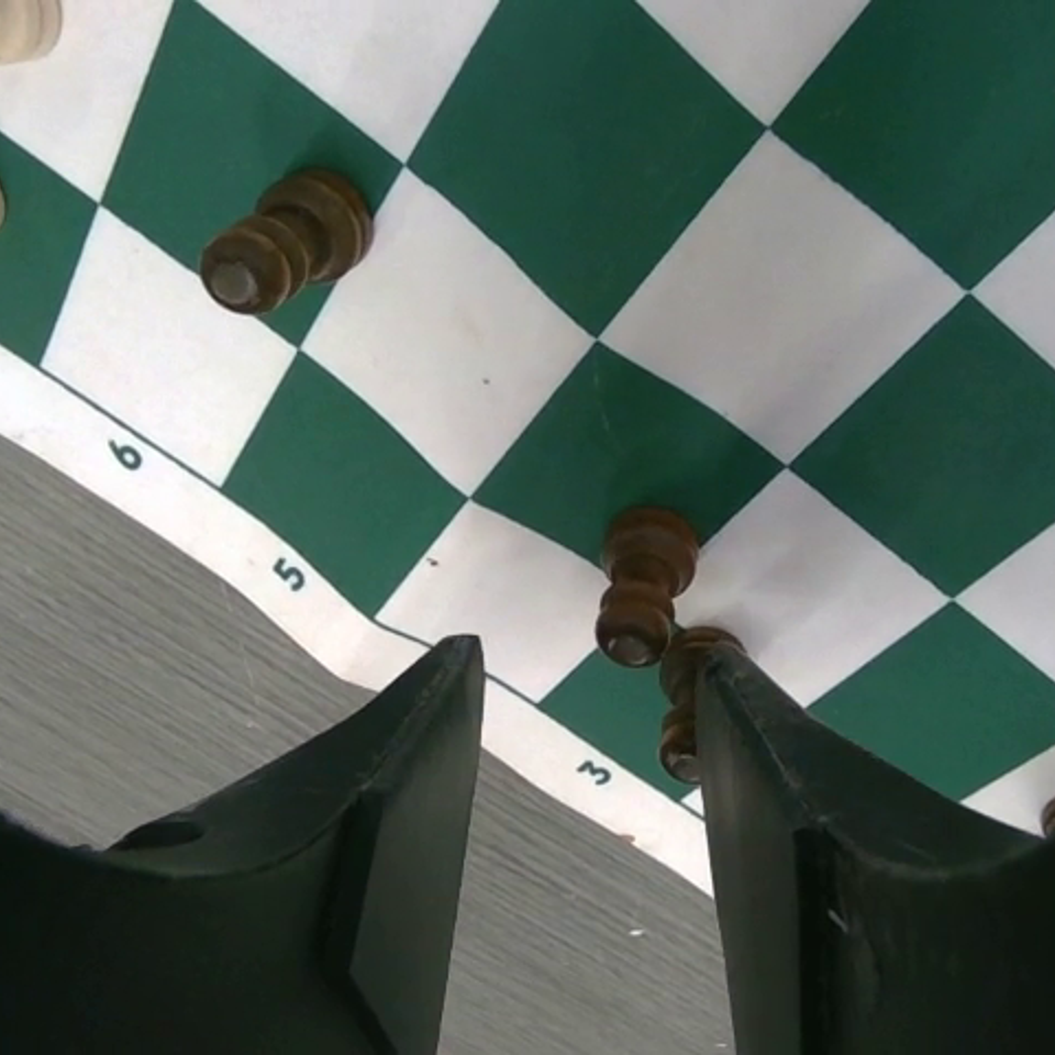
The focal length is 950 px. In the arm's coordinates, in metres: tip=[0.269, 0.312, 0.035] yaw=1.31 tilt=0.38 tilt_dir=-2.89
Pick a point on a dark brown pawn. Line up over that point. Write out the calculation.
Dark brown pawn: at (293, 247)
Spot straight below the gripper: (608, 574)
Offset right in the image ~ -0.039 m
Offset up in the image ~ 0.061 m
Image right, in the arm's axes = (cos(yaw), sin(yaw)) = (cos(1.31), sin(1.31)) = (0.258, 0.966)
Image up, in the arm's axes = (-sin(yaw), cos(yaw)) = (-0.966, 0.258)
Move = offset right * image right + offset up * image up = -0.039 * (0.258, 0.966) + 0.061 * (-0.966, 0.258) = (-0.069, -0.022) m
Goal = tip + move = (0.269, 0.312) + (-0.069, -0.022) = (0.200, 0.290) m
Distance to move = sqrt((-0.069)**2 + (-0.022)**2) = 0.072 m
Already lined up (within 0.02 m)? 0.072 >= 0.02, so no
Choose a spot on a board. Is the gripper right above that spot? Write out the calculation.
Board: at (906, 284)
Spot straight below the gripper: (608, 574)
Offset right in the image ~ 0.042 m
Offset up in the image ~ 0.056 m
Image right, in the arm's axes = (cos(yaw), sin(yaw)) = (cos(1.31), sin(1.31)) = (0.258, 0.966)
Image up, in the arm's axes = (-sin(yaw), cos(yaw)) = (-0.966, 0.258)
Move = offset right * image right + offset up * image up = 0.042 * (0.258, 0.966) + 0.056 * (-0.966, 0.258) = (-0.043, 0.055) m
Goal = tip + move = (0.269, 0.312) + (-0.043, 0.055) = (0.226, 0.367) m
Distance to move = sqrt((-0.043)**2 + 0.055**2) = 0.070 m
Lined up (within 0.02 m)? 0.070 >= 0.02, so no
